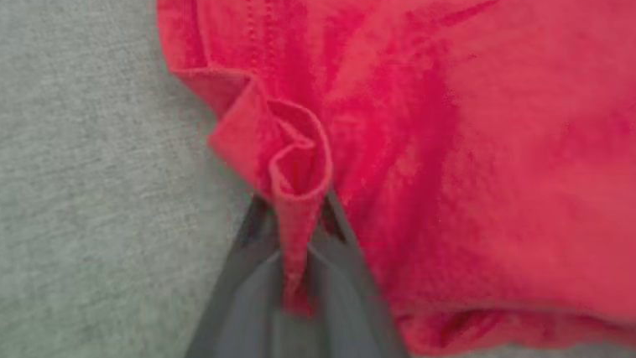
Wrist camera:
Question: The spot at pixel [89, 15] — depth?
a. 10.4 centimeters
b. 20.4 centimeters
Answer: a

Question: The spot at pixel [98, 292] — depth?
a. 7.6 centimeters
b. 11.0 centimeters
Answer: a

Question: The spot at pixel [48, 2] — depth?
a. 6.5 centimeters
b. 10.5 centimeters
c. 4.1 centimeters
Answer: b

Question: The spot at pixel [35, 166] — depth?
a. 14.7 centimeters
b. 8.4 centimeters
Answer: b

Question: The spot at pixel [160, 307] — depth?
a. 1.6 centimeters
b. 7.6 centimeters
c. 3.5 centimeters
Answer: b

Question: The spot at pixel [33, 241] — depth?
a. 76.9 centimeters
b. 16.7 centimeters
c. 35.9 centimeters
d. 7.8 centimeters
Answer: d

